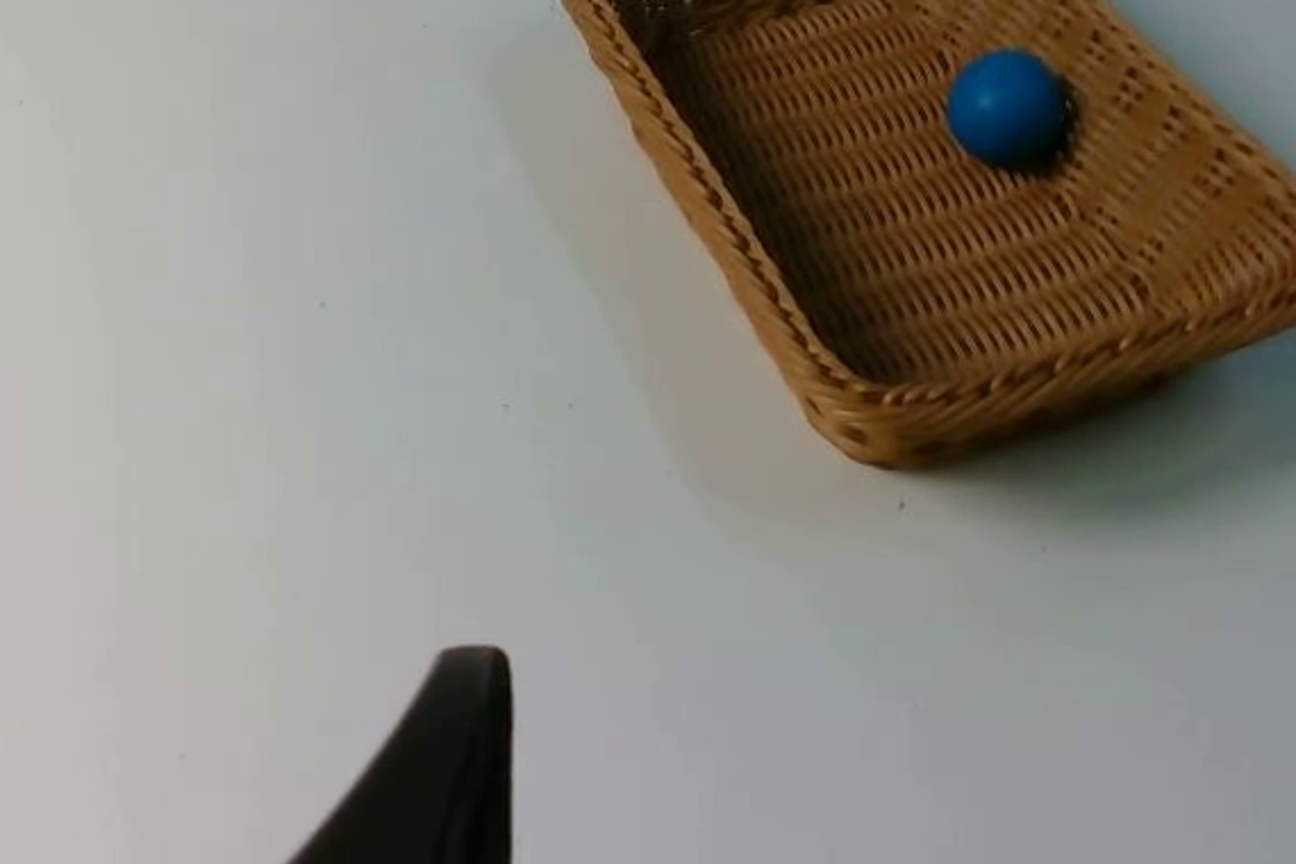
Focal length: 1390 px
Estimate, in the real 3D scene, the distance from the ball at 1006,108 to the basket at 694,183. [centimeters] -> About 15.5 centimeters apart.
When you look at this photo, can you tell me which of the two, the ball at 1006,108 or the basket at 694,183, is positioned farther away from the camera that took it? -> The ball is deeper.
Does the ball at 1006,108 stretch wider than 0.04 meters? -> yes
